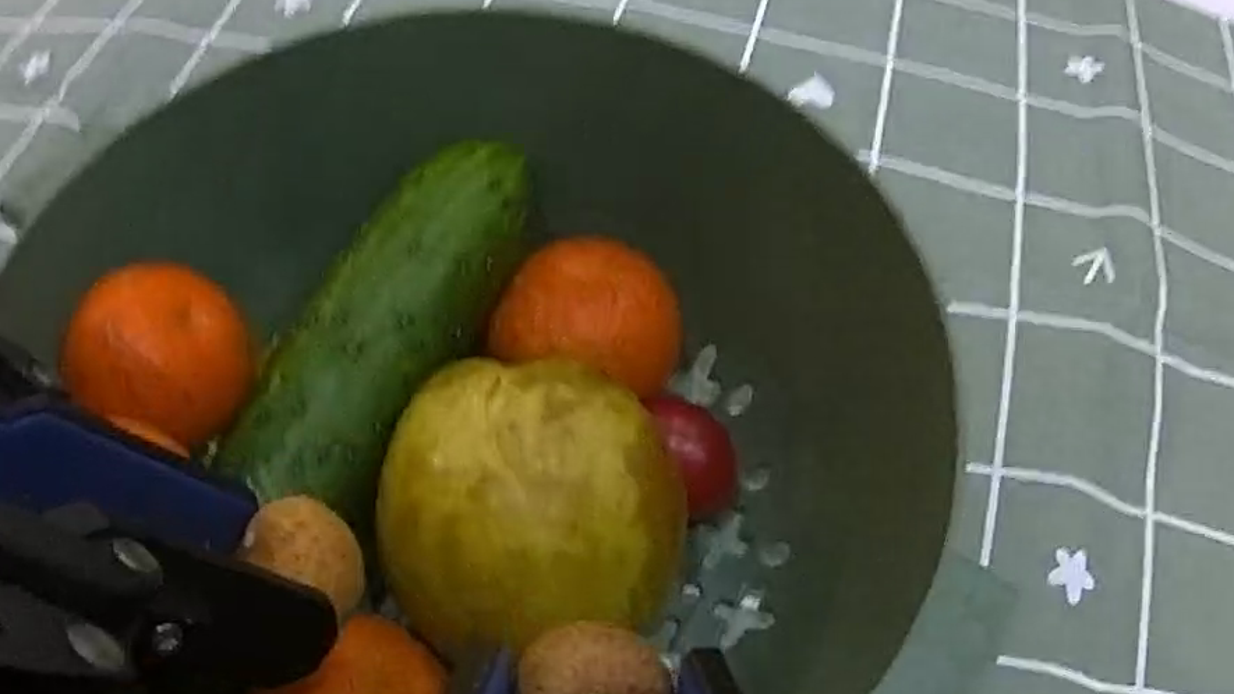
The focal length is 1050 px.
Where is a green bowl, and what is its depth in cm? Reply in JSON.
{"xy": [803, 282], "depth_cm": 22.6}
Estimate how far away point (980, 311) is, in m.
0.282
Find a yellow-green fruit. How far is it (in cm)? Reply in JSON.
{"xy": [531, 495], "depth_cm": 19.3}
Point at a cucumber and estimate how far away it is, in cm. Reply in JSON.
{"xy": [416, 282], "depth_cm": 22.6}
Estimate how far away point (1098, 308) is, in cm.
28.0
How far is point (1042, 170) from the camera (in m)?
0.310
